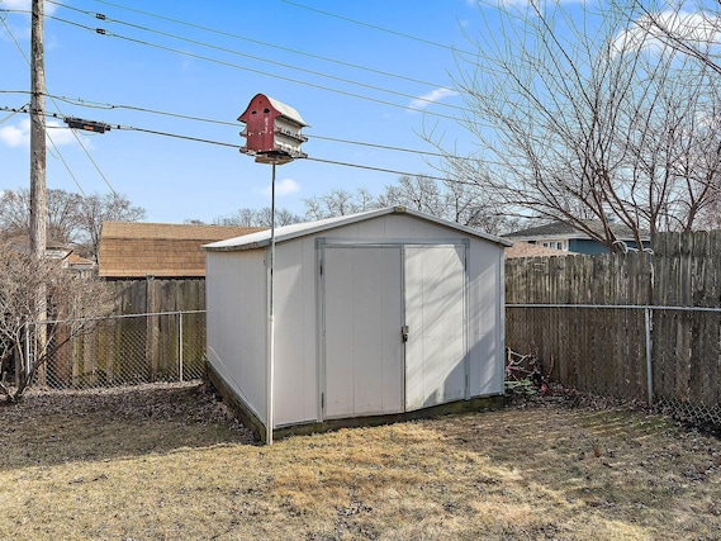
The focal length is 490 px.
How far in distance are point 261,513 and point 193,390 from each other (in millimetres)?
4316

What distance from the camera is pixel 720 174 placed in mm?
5515

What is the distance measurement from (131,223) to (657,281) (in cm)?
1645

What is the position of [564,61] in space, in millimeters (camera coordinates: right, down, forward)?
(2682, -2753, 6475)

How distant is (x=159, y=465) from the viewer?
400 cm

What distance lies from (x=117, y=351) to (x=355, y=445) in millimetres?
4840

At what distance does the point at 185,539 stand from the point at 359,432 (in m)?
2.14

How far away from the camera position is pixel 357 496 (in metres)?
3.38

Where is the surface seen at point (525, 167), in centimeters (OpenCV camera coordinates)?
(239, -149, 713)

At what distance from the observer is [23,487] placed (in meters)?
3.57

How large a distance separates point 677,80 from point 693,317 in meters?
2.95

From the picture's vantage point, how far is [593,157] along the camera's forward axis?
6.49 m

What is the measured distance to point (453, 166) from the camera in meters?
7.69

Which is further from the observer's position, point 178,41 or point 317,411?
point 178,41

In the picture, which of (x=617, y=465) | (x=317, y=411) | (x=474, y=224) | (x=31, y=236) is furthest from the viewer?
(x=474, y=224)

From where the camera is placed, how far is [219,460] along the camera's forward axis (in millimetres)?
4086

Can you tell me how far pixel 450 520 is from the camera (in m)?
3.06

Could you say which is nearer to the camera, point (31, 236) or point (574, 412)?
point (574, 412)

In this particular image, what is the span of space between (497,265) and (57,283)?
19.0 ft

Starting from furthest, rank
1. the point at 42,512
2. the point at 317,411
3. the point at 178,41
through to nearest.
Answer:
the point at 178,41, the point at 317,411, the point at 42,512

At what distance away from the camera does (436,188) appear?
904 inches

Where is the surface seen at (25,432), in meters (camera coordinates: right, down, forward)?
(-3.51, 1.70, 5.00)
